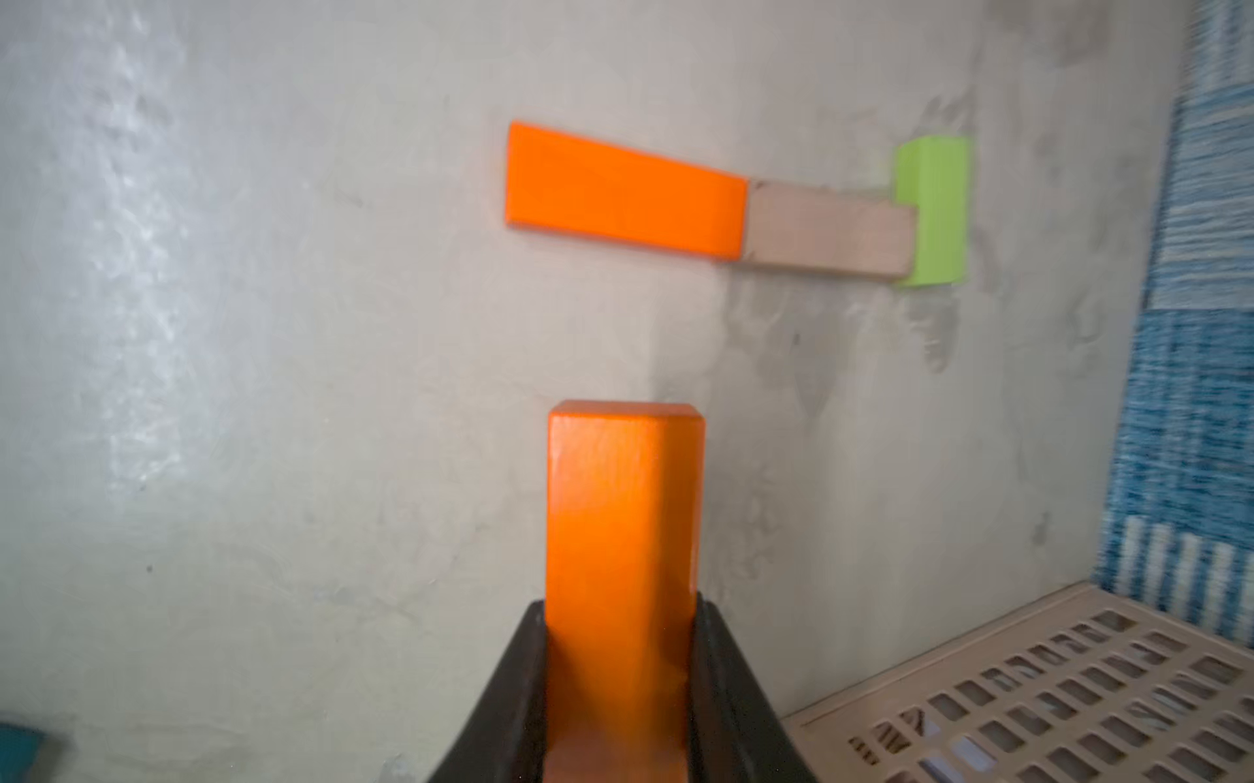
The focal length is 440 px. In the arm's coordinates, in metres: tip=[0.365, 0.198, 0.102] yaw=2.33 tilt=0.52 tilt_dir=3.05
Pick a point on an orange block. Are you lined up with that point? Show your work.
Orange block: at (624, 449)
Going straight down, the gripper lands at: (622, 640)
Error right in the image ≈ -0.003 m
Error up in the image ≈ 0.042 m
Image right, in the arm's axes = (cos(yaw), sin(yaw)) = (cos(2.33), sin(2.33)) = (-0.688, 0.725)
Image up, in the arm's axes = (-sin(yaw), cos(yaw)) = (-0.725, -0.688)
Move = error right × image right + error up × image up = -0.003 × (-0.688, 0.725) + 0.042 × (-0.725, -0.688) = (-0.028, -0.031) m
Target = tip + move = (0.365, 0.198) + (-0.028, -0.031) = (0.337, 0.167) m
Length of the move = √((-0.028)² + (-0.031)²) = 0.042 m
Lined up (within 0.02 m)? 0.042 ≥ 0.02, so no
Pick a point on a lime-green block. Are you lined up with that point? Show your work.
Lime-green block: at (934, 161)
Going straight down, the gripper lands at: (622, 640)
Error right in the image ≈ 0.179 m
Error up in the image ≈ 0.133 m
Image right, in the arm's axes = (cos(yaw), sin(yaw)) = (cos(2.33), sin(2.33)) = (-0.688, 0.725)
Image up, in the arm's axes = (-sin(yaw), cos(yaw)) = (-0.725, -0.688)
Move = error right × image right + error up × image up = 0.179 × (-0.688, 0.725) + 0.133 × (-0.725, -0.688) = (-0.220, 0.038) m
Target = tip + move = (0.365, 0.198) + (-0.220, 0.038) = (0.145, 0.236) m
Length of the move = √((-0.220)² + 0.038²) = 0.223 m
Lined up (within 0.02 m)? 0.223 ≥ 0.02, so no
